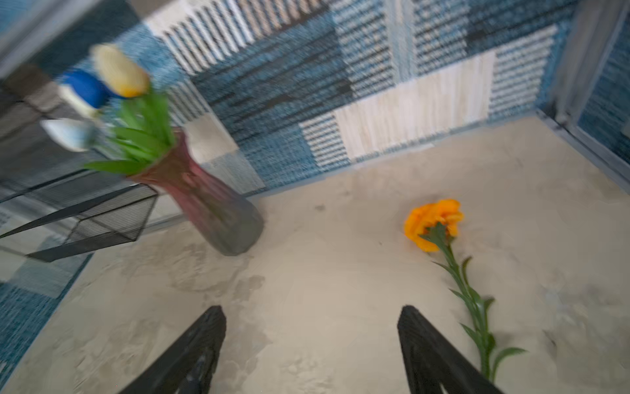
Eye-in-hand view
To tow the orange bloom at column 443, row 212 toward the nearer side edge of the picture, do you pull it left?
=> no
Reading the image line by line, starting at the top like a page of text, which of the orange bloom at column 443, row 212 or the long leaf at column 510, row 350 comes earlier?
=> the orange bloom
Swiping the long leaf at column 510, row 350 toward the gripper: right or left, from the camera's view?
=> left
